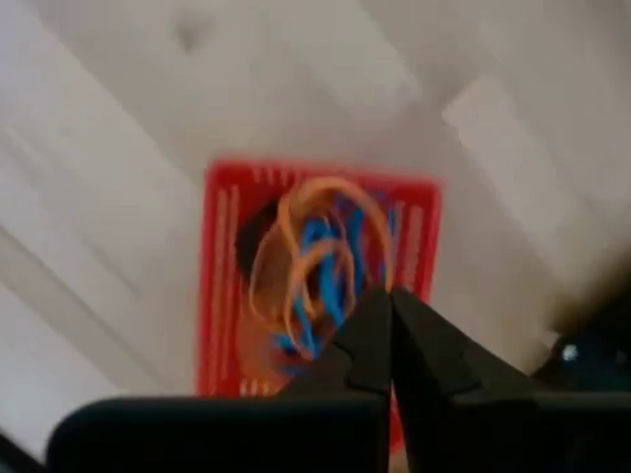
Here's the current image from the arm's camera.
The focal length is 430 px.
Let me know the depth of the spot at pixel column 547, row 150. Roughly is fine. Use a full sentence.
The z-distance from the camera to the spot at pixel column 547, row 150 is 0.26 metres.
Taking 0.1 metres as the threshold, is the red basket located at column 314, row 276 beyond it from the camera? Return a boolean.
True
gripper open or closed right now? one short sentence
The gripper looks closed.
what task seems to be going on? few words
handling loopy strands in a basket
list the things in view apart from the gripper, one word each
basket, strands, planks
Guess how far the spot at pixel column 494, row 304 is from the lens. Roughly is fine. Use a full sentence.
The camera's distance to the spot at pixel column 494, row 304 comes out to 0.28 metres.
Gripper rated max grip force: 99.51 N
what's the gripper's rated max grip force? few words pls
99.51 N
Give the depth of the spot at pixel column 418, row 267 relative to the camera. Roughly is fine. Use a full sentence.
From where the picture was taken, the spot at pixel column 418, row 267 is about 0.27 metres away.
